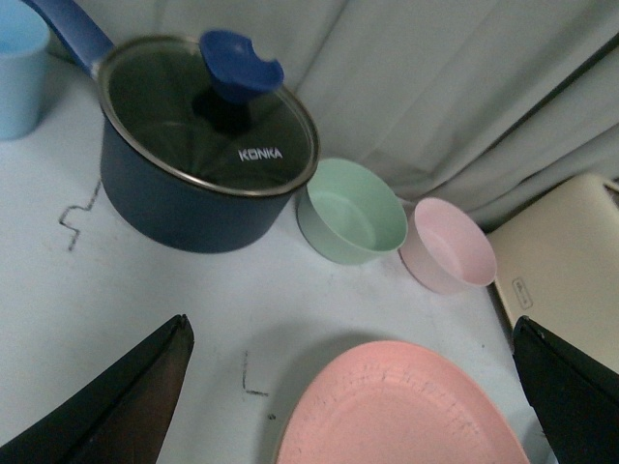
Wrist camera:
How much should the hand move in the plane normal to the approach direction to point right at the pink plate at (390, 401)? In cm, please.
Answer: It's 5.7 centimetres to the right and 20.3 centimetres down in the gripper's frame.
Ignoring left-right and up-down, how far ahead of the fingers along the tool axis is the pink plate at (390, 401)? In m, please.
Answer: Roughly 0.127 metres ahead of the tips.
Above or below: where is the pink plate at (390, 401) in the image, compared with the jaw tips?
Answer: The pink plate at (390, 401) appears below the jaw tips in the image.
